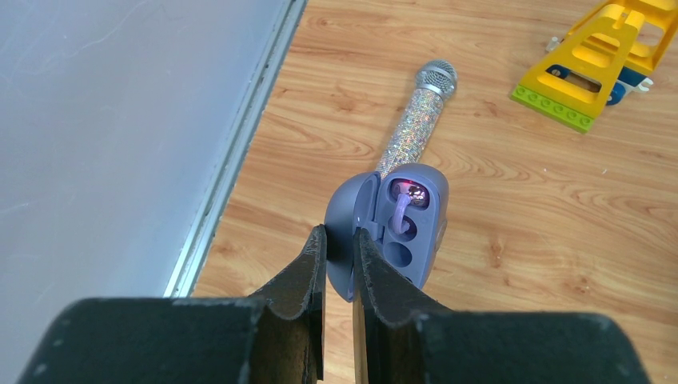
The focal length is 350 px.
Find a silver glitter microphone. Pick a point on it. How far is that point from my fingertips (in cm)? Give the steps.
Where the fingertips would meet: at (341, 236), depth ~ 14.9 cm
Silver glitter microphone: at (436, 76), depth ~ 40.3 cm
Ahead = object depth - fingertip depth = 40.3 - 14.9 = 25.4 cm
Right of the fingertips ~ 10.9 cm
Down from the fingertips ~ -15.6 cm
Distance = sqrt(ahead**2 + right**2 + down**2) = sqrt(25.4**2 + 10.9**2 + (-15.6)**2) = 31.7 cm
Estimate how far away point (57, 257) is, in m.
0.305
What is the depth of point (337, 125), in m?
0.451
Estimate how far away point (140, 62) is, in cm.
33.6
